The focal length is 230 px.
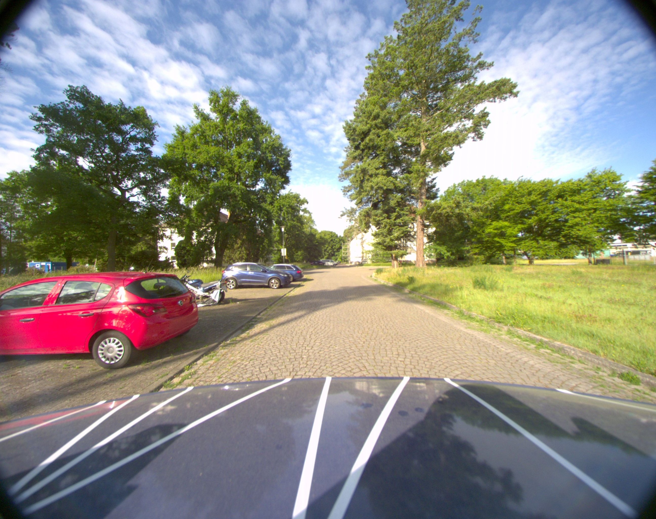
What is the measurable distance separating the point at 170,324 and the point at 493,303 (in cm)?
865

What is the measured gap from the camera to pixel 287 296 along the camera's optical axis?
452 inches

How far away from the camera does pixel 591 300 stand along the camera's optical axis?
7413 millimetres

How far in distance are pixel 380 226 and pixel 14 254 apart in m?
49.3

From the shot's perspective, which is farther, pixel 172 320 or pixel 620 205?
pixel 620 205

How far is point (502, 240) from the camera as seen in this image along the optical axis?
2872cm

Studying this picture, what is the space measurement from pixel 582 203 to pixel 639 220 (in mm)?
4594

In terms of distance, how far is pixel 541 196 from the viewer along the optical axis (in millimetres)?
25582

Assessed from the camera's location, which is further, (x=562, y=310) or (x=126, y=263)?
(x=126, y=263)

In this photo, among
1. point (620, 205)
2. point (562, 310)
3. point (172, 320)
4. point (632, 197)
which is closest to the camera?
point (172, 320)

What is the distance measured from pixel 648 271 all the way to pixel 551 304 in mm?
17151

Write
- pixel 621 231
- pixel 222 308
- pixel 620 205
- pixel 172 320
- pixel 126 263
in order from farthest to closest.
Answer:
pixel 126 263
pixel 621 231
pixel 620 205
pixel 222 308
pixel 172 320

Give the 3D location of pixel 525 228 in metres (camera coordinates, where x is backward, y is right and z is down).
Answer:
(-30.42, 25.91, -4.35)

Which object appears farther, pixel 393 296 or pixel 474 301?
pixel 393 296

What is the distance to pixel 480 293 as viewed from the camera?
8.86 m

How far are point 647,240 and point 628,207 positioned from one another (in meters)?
4.86

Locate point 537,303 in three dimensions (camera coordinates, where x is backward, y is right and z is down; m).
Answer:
(-7.20, 6.51, 1.31)

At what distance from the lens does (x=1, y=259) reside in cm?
3041

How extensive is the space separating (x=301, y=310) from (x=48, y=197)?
26.2 m

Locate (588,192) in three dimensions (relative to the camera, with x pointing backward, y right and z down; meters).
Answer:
(-24.34, 27.33, -7.30)

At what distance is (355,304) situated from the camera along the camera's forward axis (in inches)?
332

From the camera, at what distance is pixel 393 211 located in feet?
84.7

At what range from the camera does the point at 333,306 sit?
8.35m
